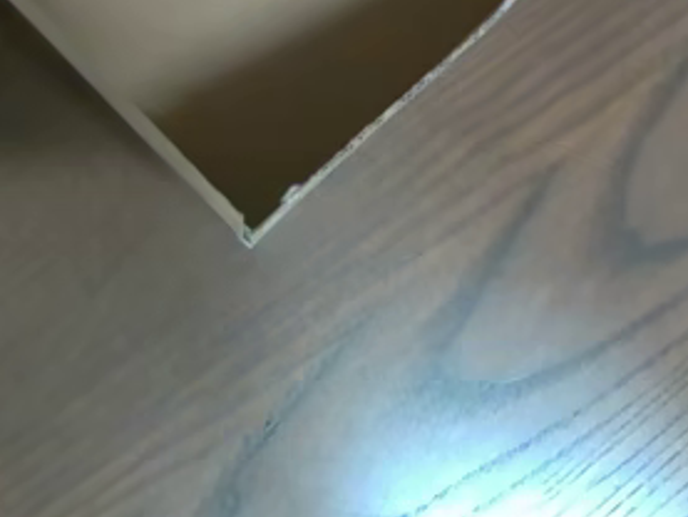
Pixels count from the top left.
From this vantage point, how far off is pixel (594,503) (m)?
0.335m

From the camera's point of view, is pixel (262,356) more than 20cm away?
Yes

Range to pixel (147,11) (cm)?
32.3cm

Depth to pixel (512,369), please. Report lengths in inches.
13.1in

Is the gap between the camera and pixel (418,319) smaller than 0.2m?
No

